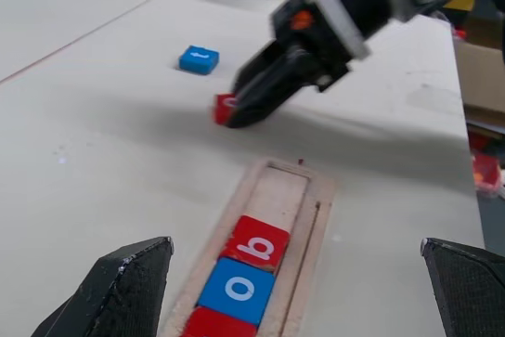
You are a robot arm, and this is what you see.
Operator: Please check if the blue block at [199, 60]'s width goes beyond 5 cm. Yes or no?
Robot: No
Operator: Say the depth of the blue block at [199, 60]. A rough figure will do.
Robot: 33 cm
